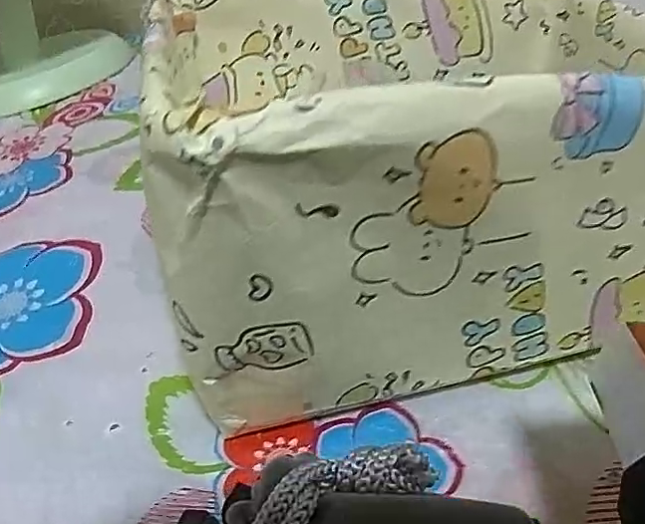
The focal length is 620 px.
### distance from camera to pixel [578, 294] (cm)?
That's 16.7cm.

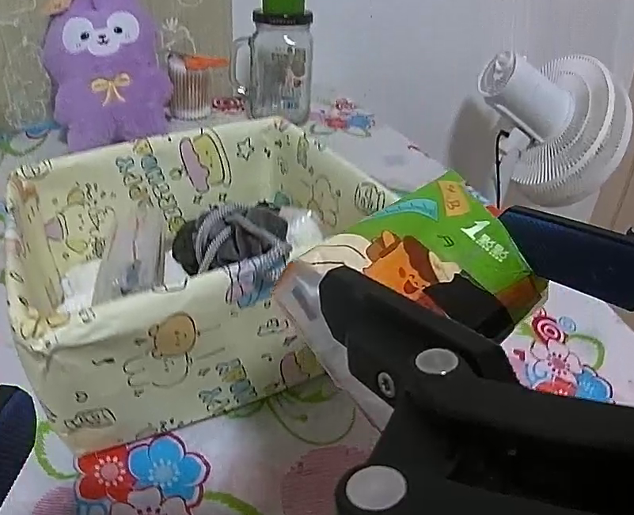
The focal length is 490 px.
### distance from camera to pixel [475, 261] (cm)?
That's 13.5cm.

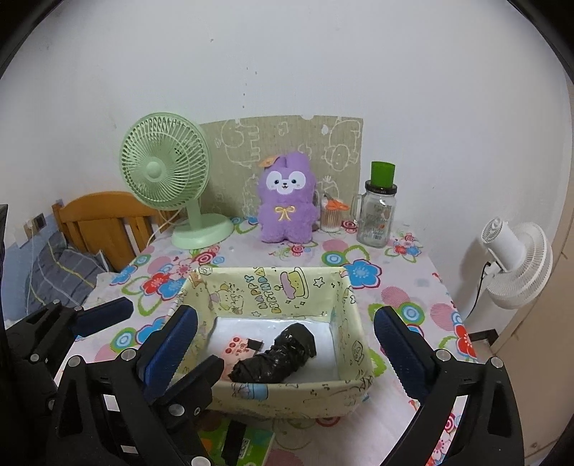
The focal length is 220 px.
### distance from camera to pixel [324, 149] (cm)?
That's 52.3cm.

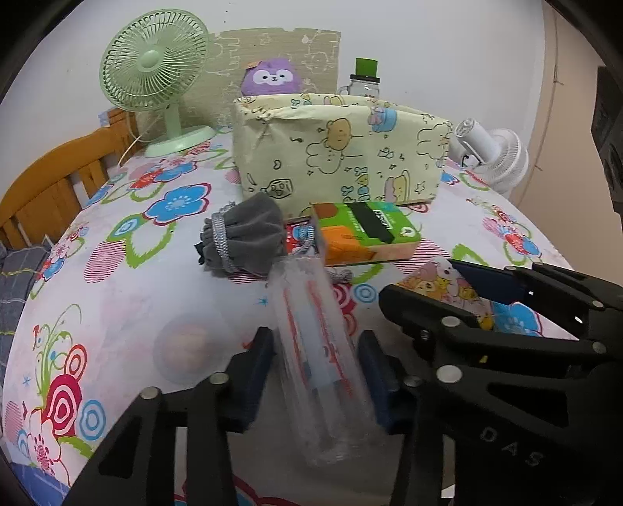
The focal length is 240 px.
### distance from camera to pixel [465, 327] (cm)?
That's 7.0cm.

